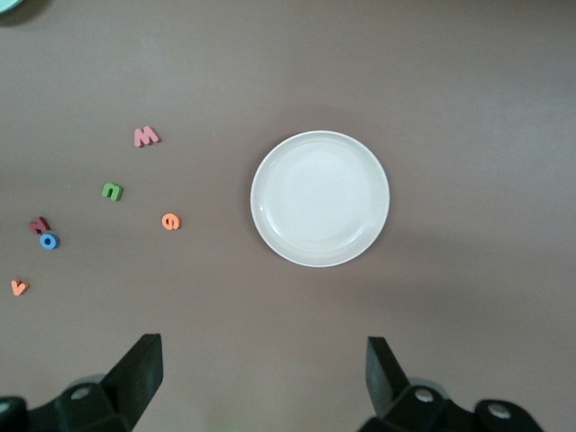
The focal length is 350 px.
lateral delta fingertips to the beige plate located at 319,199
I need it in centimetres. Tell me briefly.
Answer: Should be 6 cm to the right.
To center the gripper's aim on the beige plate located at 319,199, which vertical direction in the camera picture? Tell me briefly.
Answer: Up, as the camera sees it.
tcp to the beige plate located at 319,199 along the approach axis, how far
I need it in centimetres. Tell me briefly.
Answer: About 36 cm along the axis.
